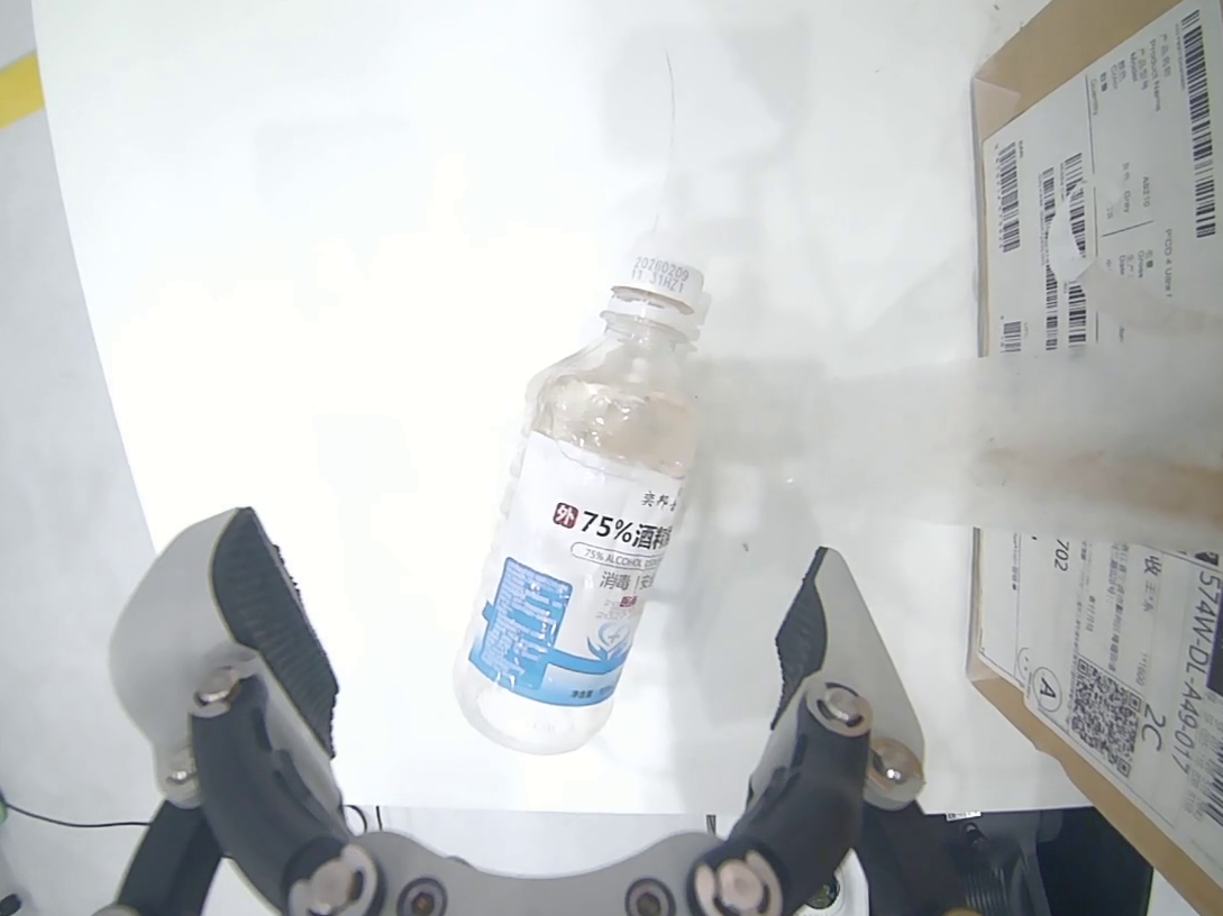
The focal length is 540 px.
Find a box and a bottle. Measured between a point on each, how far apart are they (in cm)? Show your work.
Box: at (1068, 622), depth ≈ 16.1 cm
Bottle: at (609, 437), depth ≈ 16.5 cm
Difference across the image ≈ 15.8 cm
Depth difference = 16.5 - 16.1 = 0.4 cm
Straight-line distance = √(difference across the image² + depth difference²) = √(15.8² + 0.4²) = 15.8 cm
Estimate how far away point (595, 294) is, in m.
0.212
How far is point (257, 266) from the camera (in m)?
0.231
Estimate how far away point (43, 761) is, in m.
1.246
